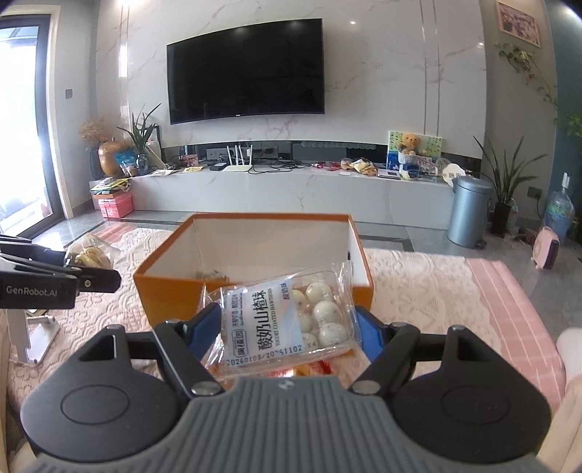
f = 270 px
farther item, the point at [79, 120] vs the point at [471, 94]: point at [79, 120]
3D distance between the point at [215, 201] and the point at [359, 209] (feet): 3
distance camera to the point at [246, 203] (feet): 6
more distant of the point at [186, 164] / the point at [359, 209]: point at [186, 164]
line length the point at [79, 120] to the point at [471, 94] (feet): 11
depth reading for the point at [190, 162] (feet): 7
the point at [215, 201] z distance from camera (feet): 6
